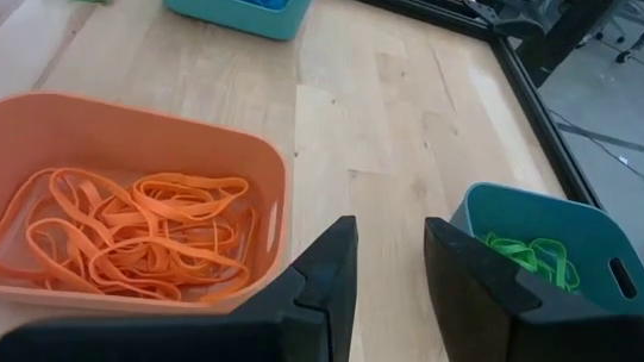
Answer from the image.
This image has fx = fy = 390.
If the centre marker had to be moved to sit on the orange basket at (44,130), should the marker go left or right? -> Left.
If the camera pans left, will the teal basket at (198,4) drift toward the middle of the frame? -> Yes.
